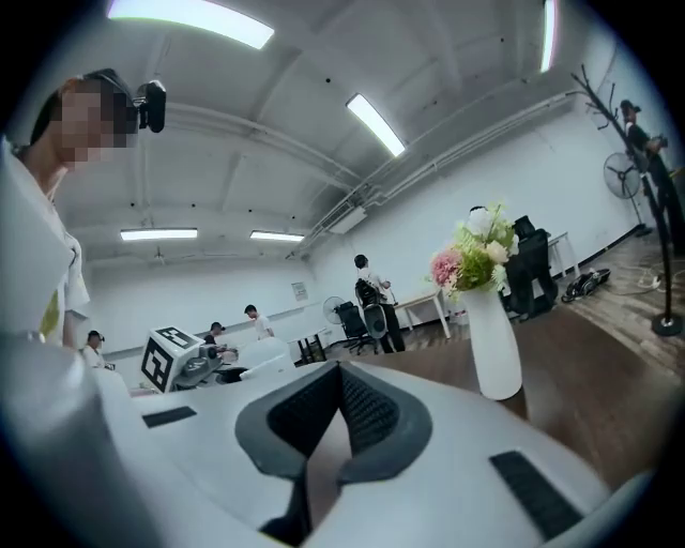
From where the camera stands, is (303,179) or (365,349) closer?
(303,179)

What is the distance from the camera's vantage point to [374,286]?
7.030 ft

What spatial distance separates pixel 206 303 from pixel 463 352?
3.965 m

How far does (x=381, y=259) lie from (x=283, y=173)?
2.621m

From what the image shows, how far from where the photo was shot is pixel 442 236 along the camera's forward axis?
2.710m

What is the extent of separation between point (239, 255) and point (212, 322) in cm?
161.8

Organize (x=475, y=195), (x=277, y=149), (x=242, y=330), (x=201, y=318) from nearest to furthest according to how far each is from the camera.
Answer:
(x=277, y=149), (x=475, y=195), (x=201, y=318), (x=242, y=330)

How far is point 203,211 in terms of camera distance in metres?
2.207

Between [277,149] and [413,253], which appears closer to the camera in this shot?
[277,149]

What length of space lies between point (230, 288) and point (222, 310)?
0.546 metres

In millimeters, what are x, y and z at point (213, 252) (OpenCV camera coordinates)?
(-2842, -634, 2988)

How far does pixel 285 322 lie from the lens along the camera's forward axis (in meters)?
3.919

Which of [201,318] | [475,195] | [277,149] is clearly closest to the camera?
[277,149]

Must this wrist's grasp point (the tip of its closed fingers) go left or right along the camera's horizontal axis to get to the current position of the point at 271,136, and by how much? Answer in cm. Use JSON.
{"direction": "left", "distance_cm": 99.9}

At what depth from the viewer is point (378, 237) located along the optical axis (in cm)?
357.6

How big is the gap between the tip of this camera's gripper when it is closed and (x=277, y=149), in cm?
282.0

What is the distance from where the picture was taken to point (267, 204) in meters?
2.852

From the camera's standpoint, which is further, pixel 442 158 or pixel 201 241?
pixel 201 241

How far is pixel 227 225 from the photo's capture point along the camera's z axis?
2767 mm

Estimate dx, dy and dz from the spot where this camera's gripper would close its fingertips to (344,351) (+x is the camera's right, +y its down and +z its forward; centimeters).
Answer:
(4.3, 165.9, 361.8)

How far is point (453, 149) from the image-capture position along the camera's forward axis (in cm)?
191.9

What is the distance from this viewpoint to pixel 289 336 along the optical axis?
3.860m

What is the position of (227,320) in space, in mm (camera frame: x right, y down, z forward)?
(-2433, 841, 2953)

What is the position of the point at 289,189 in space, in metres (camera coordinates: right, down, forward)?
(-1.003, -1.718, 2.744)

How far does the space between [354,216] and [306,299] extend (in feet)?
8.693

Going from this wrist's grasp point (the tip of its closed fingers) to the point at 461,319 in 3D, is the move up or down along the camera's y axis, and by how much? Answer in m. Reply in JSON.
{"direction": "down", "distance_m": 0.580}

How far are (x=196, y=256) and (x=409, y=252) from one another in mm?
4506
